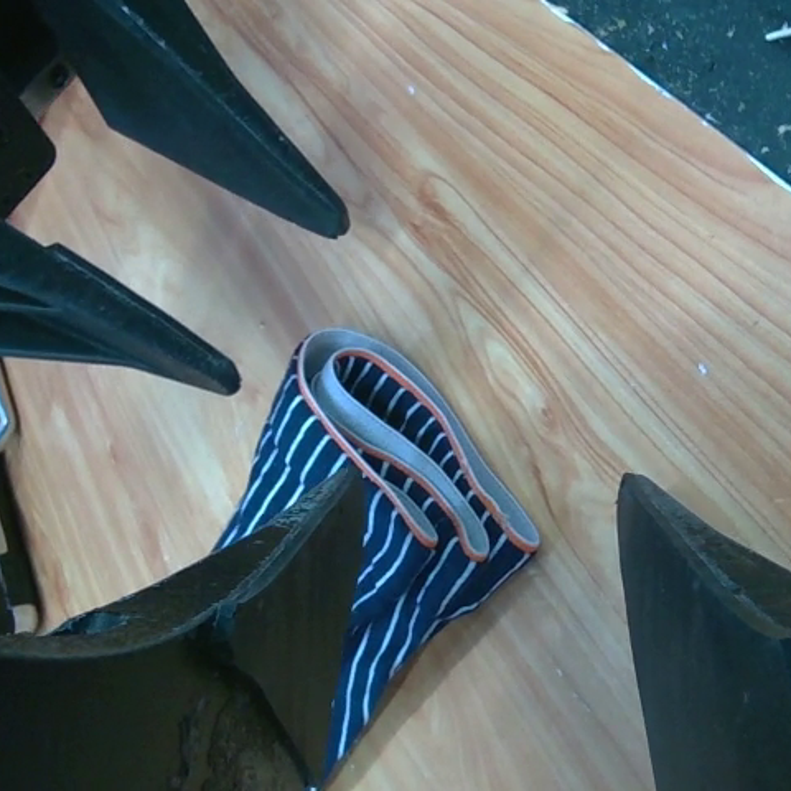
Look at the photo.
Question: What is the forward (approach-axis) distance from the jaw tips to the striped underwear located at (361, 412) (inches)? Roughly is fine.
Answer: About 1in along the axis.

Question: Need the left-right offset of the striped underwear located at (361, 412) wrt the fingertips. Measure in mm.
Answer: It comes to 33mm to the left.

